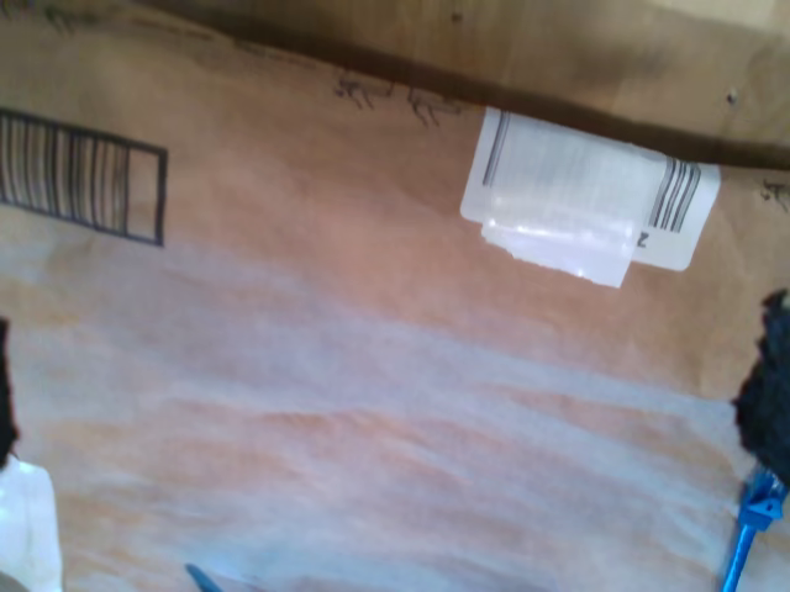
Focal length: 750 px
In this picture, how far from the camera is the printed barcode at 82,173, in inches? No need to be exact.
About 11 inches.
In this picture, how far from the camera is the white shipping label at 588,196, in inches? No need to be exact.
About 10 inches.
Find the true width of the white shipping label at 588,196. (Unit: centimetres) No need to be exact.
About 4 centimetres.
